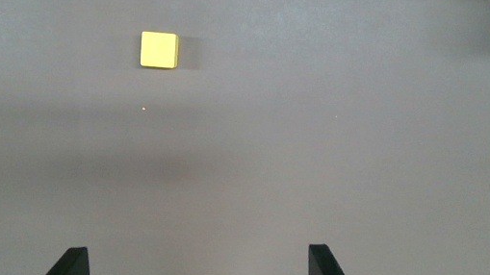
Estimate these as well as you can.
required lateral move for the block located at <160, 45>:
left
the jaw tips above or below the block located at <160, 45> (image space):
below
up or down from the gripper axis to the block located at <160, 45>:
up
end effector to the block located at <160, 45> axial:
396 millimetres
